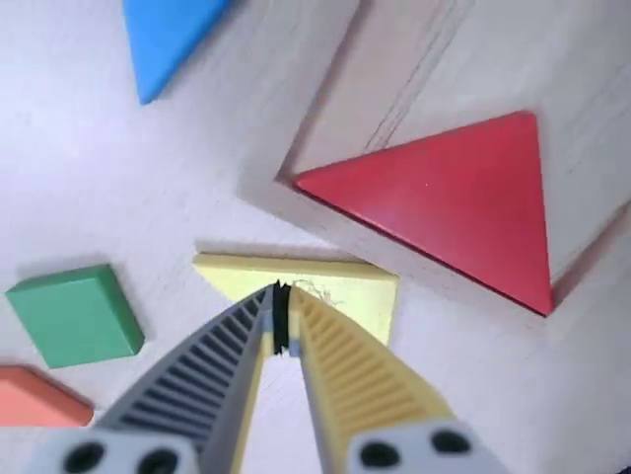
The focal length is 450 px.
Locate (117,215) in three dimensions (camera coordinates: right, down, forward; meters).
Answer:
(-0.060, -0.005, 0.145)

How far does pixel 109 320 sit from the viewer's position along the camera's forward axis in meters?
0.15

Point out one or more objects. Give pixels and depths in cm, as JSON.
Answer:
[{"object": "square wooden tray", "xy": [330, 222], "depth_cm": 14.3}, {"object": "green square block", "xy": [74, 316], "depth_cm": 15.3}]

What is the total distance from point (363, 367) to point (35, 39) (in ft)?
0.40

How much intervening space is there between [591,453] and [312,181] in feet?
0.56

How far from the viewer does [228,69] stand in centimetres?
12.5

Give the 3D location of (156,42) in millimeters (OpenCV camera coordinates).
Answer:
(-38, -48, 116)

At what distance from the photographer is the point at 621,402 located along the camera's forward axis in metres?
0.18

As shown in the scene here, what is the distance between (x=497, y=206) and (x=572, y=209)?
24 millimetres

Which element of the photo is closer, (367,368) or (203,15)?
(367,368)

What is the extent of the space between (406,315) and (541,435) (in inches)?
3.36

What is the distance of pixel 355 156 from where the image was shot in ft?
0.44

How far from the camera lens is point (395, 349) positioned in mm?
166

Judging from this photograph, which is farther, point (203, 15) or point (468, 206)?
point (468, 206)

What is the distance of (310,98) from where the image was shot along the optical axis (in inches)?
4.99

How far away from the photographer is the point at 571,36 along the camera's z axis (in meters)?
0.12

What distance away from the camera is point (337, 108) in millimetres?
128

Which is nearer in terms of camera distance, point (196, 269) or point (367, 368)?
point (367, 368)
